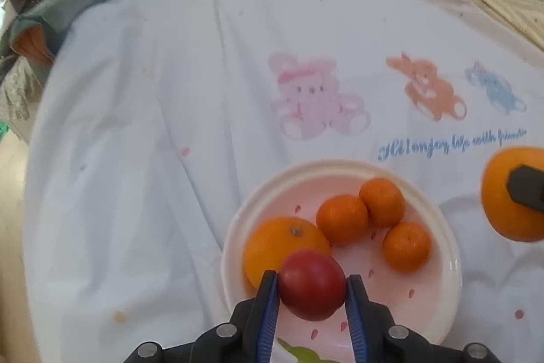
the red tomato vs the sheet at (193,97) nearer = The red tomato.
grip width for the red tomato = 31 mm.
